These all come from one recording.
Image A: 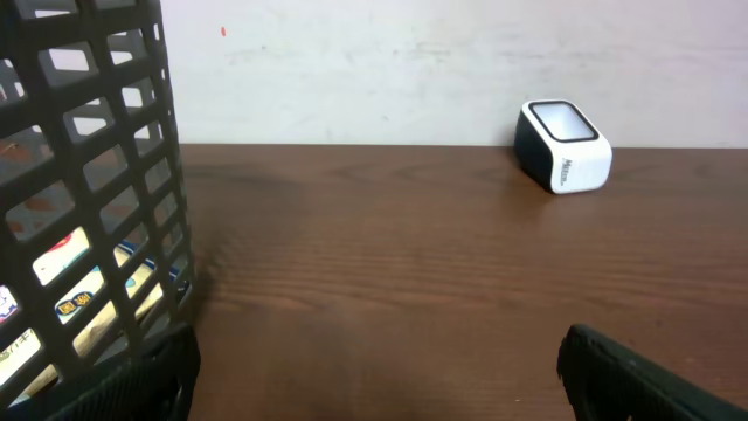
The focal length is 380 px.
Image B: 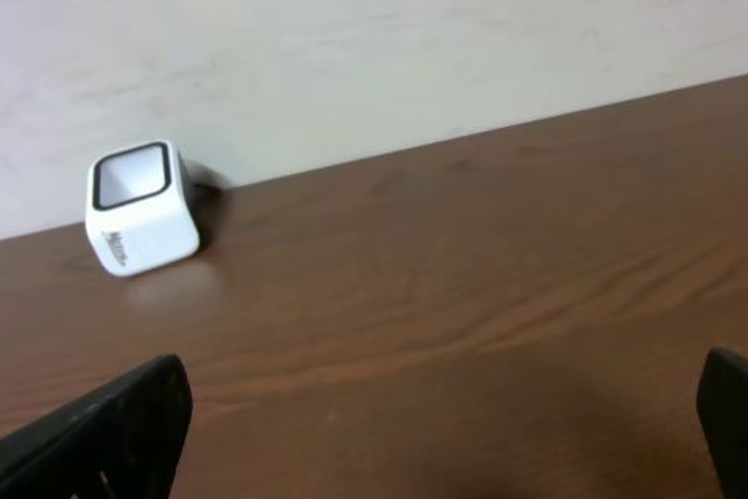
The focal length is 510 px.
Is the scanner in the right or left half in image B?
left
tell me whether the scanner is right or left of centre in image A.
right
